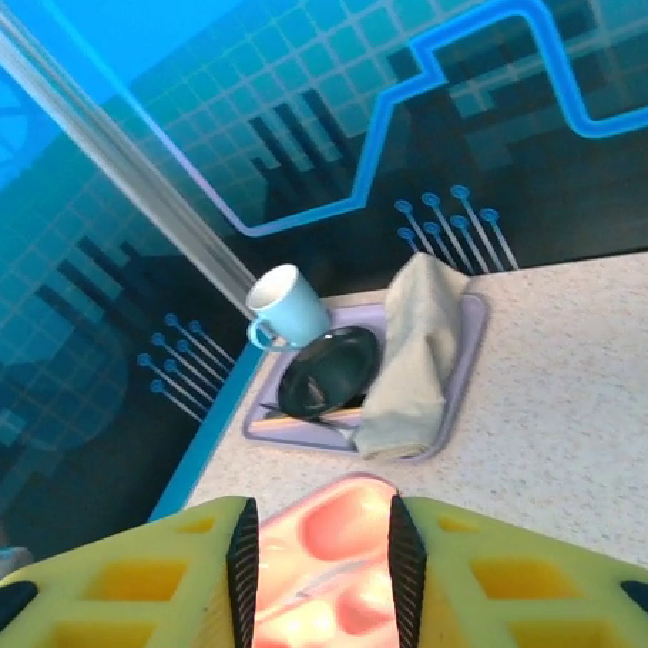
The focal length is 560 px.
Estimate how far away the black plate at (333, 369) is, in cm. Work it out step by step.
Actual size ≈ 14.9 cm
Edges: (279, 409), (377, 339)
Size in pixels = sqrt((377 - 279)^2 + (409 - 339)^2) = 120 px
Depth = focal length * actual size / size in pixels = 560 * 14.9 / 120 = 69.5 cm
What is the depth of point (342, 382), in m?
0.686
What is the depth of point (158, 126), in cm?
72.7
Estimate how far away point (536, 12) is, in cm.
44.9
